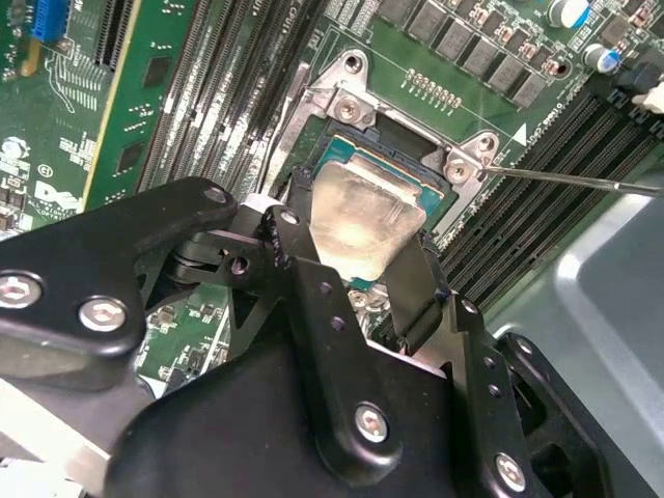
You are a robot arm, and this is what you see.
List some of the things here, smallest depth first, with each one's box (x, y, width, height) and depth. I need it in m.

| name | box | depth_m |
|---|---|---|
| grey metal panel | [0, 371, 154, 125] | 0.053 |
| green RAM module | [84, 0, 111, 209] | 0.108 |
| black RAM slot | [94, 0, 40, 72] | 0.116 |
| blue connector | [32, 0, 38, 43] | 0.117 |
| cylindrical capacitor | [583, 44, 37, 30] | 0.125 |
| black RAM slot | [223, 0, 104, 192] | 0.129 |
| metal CPU socket bracket | [264, 50, 235, 183] | 0.134 |
| green motherboard | [0, 0, 664, 392] | 0.139 |
| black RAM slot | [155, 0, 76, 185] | 0.145 |
| black RAM slot | [139, 0, 73, 191] | 0.147 |
| grey metal panel | [489, 195, 175, 301] | 0.156 |
| black RAM slot | [441, 81, 217, 228] | 0.169 |

